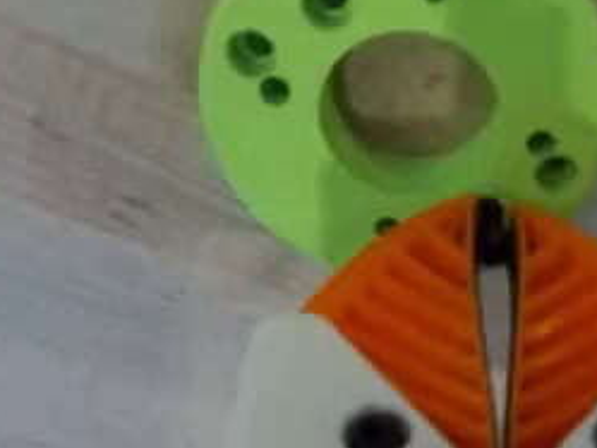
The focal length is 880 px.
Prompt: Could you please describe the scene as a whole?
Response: A bright green, rounded part with a large central opening and several smaller holes occupies the upper right of the view. Orange ribbed fingertips on a white gripper reach towards it from the lower right. The surface beneath is pale with a wood-grain pattern, and the image is somewhat blurred.

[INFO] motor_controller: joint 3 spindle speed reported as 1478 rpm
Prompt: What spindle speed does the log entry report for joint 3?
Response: The log entry reports a spindle speed of 1478 rpm.

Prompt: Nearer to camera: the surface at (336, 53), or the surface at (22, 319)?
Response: the surface at (336, 53)

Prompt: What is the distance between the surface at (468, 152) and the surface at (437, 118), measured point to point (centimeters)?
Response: ~1.1 cm

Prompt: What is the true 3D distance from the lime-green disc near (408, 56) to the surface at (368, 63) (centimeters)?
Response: ~0.9 cm

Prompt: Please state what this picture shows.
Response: The picture shows a gripper with ribbed fingertips positioned at the edge of a flat, round part with several holes, above a wood-grain surface.

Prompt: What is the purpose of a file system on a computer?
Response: A file system organises how data is stored, named and retrieved on a storage device.

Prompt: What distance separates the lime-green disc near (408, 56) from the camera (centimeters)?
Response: ~19.4 cm

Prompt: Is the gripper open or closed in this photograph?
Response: The gripper appears to be nearly closed, with only a narrow gap between its fingers.

